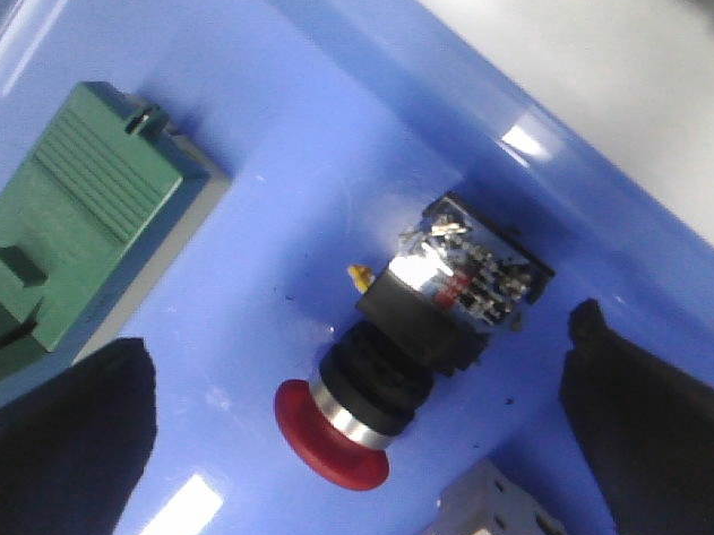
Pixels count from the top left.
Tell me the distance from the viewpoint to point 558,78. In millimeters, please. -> about 157 millimeters
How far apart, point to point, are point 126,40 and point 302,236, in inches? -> about 3.5 inches
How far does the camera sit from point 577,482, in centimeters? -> about 16.4 centimeters
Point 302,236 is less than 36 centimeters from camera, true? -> yes
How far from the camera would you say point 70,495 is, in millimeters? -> about 79 millimeters
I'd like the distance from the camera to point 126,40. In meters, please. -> about 0.182 meters
